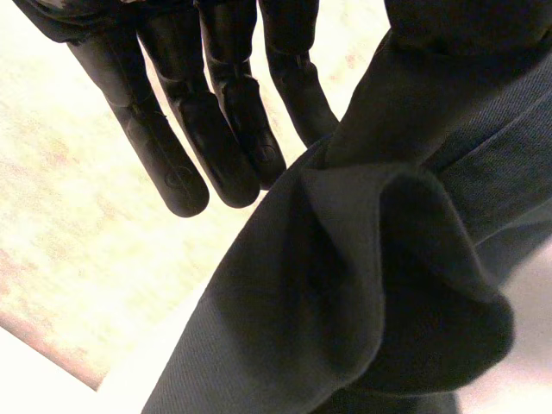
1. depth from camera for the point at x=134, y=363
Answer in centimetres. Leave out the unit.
70.3
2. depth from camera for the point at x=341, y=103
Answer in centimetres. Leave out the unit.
86.3
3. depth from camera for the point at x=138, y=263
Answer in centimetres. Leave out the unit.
73.6
